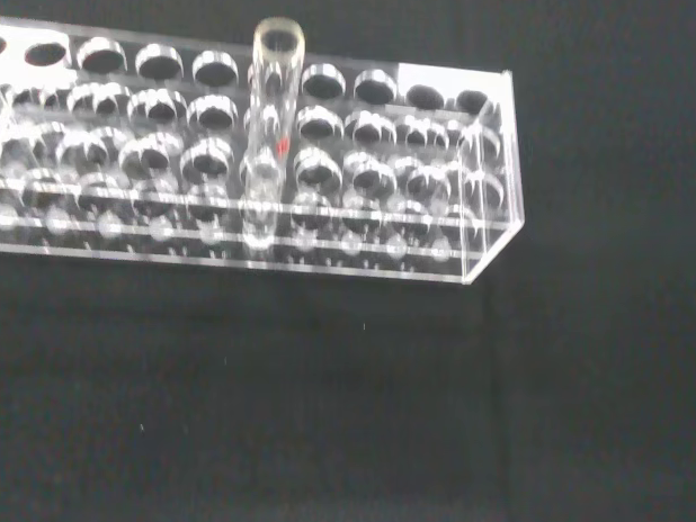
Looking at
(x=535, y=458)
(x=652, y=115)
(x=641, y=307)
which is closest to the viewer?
(x=535, y=458)

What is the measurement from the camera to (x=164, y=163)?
31.2 cm

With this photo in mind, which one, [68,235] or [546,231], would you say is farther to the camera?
[546,231]

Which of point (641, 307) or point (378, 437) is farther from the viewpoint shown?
point (641, 307)

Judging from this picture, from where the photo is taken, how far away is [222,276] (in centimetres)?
34.2

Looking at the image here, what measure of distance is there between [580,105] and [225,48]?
22.7 cm

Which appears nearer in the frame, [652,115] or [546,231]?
[546,231]

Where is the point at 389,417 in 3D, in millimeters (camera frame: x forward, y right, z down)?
(327, 20, 75)

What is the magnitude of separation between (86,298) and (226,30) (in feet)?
0.584

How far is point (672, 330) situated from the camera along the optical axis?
37.1 cm

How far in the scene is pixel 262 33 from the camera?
9.13 inches

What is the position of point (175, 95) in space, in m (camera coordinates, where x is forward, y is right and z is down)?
(0.308, -0.077, -0.074)

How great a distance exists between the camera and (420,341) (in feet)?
1.131

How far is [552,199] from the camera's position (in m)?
0.392

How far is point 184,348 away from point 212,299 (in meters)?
0.027

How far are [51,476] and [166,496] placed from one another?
49 mm

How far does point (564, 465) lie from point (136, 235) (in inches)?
9.28

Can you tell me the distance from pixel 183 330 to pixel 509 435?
0.540ft

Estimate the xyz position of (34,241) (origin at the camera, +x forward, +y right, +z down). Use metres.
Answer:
(0.332, -0.149, -0.009)

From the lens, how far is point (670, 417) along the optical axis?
351 millimetres

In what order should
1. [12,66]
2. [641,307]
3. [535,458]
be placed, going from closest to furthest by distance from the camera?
1. [12,66]
2. [535,458]
3. [641,307]

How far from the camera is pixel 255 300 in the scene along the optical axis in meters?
0.339

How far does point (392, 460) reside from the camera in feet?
1.049
